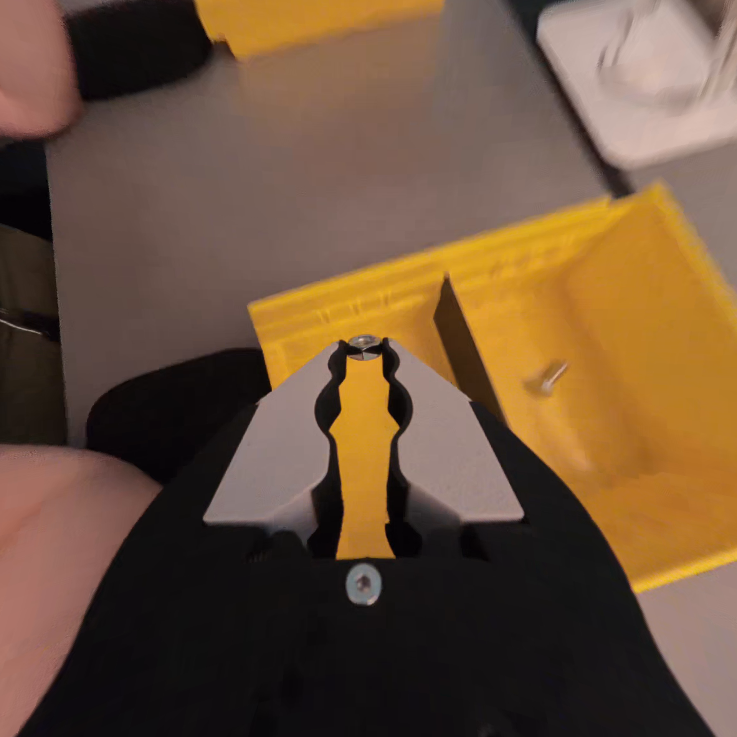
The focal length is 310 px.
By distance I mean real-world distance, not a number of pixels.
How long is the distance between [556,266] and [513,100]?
232mm

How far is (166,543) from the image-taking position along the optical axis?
2.33 inches

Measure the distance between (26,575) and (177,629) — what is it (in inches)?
8.66

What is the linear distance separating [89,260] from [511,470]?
436 millimetres

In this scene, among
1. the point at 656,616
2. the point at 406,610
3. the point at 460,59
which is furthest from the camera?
the point at 460,59

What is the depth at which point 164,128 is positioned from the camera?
14.13 inches

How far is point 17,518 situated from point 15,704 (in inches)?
3.91

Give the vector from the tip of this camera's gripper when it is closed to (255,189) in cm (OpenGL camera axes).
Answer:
(-12.2, 18.2, -18.4)

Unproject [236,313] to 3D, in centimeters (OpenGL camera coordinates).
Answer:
(-13.2, 5.5, -30.8)

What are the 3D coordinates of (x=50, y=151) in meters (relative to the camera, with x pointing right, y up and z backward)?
(-0.367, 0.252, -0.358)

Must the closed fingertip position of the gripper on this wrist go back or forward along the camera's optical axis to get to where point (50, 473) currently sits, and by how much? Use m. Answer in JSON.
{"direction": "forward", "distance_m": 0.060}

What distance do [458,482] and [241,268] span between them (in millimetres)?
317

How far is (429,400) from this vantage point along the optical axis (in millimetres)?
96

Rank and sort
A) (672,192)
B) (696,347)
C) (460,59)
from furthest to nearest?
(460,59) → (672,192) → (696,347)

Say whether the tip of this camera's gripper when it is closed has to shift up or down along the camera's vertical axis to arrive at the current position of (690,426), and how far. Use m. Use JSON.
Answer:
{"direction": "down", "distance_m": 0.055}

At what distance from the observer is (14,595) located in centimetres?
16.6

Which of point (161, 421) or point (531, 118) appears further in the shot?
point (531, 118)

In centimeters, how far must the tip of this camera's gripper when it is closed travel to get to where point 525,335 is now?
20.0

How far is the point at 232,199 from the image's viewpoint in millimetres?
335

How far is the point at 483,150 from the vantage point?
1.102 ft

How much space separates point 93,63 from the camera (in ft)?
1.18

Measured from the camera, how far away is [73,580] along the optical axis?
6.86 inches

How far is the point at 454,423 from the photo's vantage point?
0.09 m

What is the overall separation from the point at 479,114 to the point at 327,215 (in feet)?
0.68

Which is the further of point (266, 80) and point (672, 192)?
point (266, 80)

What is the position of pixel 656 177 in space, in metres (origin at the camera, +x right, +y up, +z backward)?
(0.298, 0.197, -0.320)

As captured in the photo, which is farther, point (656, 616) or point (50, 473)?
point (656, 616)
